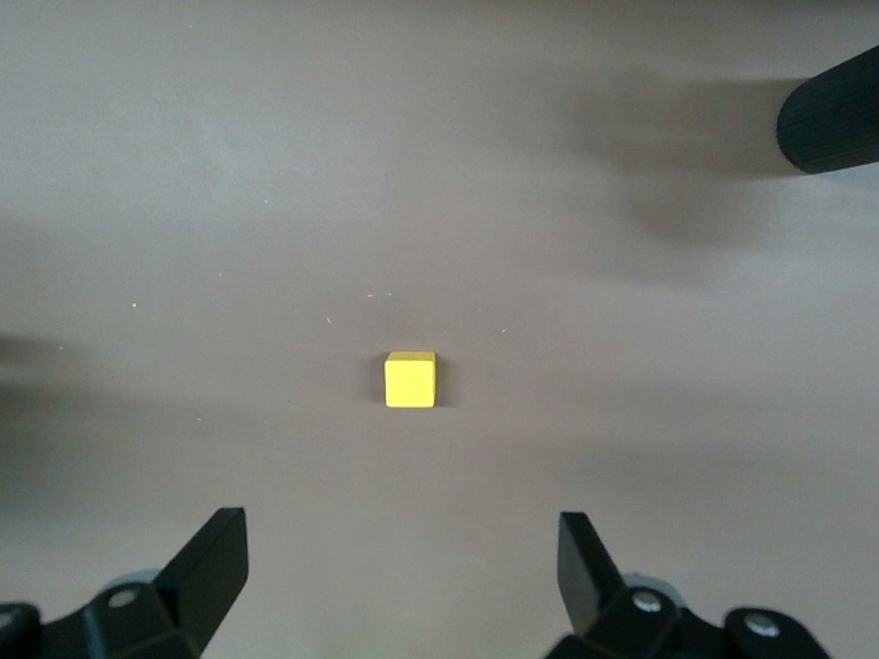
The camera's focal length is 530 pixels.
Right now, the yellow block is 38.1cm from the gripper tips.
